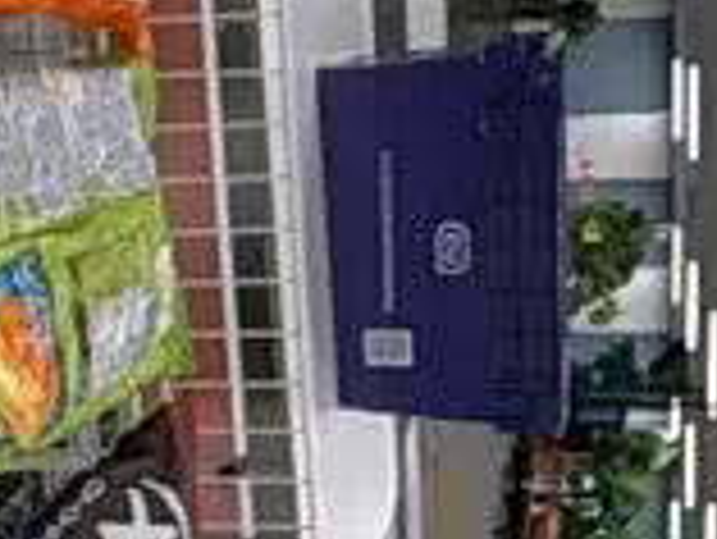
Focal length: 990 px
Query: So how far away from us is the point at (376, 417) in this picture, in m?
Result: Approximately 1.610 m
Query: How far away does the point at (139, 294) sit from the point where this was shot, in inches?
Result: Approximately 16.9 in
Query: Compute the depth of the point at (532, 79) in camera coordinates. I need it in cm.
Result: Approximately 124.1 cm
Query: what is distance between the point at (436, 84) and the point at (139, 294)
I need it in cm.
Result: Approximately 90.9 cm
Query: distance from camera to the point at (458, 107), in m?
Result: Approximately 1.279 m
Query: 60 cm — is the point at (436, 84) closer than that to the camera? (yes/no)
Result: No
